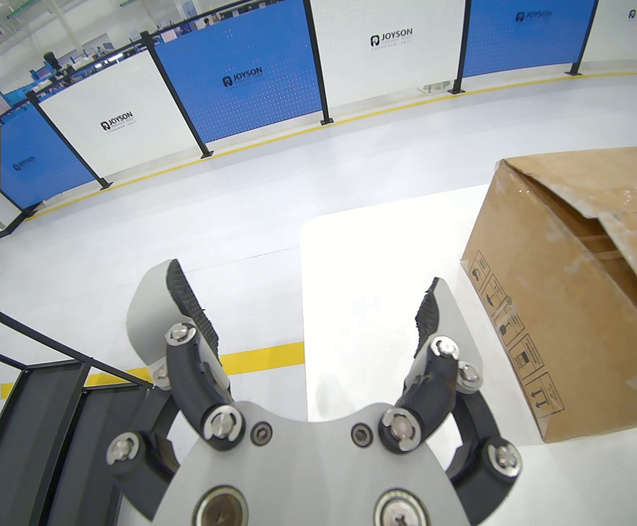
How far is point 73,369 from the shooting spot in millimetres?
725

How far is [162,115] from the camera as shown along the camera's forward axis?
2381mm

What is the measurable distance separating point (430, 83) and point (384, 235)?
2.909 m

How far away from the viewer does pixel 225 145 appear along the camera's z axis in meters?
2.658

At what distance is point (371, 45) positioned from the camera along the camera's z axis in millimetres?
2095

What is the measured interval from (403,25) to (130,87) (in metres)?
2.644

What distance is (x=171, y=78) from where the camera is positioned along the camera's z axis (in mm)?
2159

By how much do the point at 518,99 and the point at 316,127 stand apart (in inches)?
78.47

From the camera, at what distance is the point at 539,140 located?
1.631 meters

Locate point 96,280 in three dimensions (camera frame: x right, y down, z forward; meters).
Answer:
(-1.472, 0.079, 1.578)

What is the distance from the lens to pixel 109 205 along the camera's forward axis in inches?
92.05

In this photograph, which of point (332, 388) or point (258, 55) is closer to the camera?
point (332, 388)

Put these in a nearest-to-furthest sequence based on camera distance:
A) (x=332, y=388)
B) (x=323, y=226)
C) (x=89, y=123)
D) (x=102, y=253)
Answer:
(x=332, y=388) → (x=323, y=226) → (x=102, y=253) → (x=89, y=123)

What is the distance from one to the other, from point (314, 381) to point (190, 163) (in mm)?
2963

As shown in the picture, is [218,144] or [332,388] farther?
[218,144]

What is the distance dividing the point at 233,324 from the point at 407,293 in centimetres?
101.1

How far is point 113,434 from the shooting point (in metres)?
0.858

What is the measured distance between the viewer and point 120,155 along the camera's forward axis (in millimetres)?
2617

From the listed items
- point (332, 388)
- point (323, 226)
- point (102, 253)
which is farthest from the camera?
point (102, 253)

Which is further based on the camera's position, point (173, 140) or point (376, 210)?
point (173, 140)

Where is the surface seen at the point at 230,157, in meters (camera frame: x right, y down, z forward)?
(-0.822, -1.159, 2.461)

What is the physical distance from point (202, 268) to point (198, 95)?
1.960 m

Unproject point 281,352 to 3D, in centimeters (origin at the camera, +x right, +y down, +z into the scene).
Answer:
(-12.5, 38.2, 108.8)
